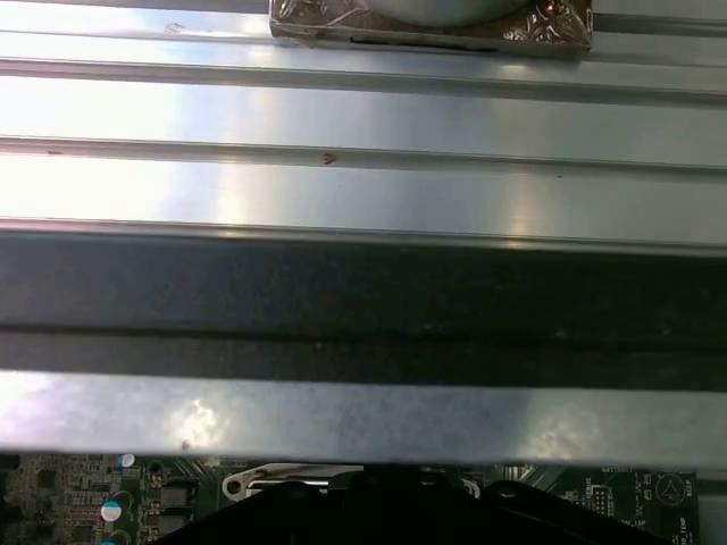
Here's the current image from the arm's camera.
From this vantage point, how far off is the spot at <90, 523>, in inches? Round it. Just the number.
7

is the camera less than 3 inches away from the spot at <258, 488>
no

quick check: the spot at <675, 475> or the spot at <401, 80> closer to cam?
spot at <675, 475>

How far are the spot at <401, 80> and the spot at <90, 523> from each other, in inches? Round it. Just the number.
9

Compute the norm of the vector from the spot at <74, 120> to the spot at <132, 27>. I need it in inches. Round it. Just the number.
2

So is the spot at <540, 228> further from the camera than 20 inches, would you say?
no

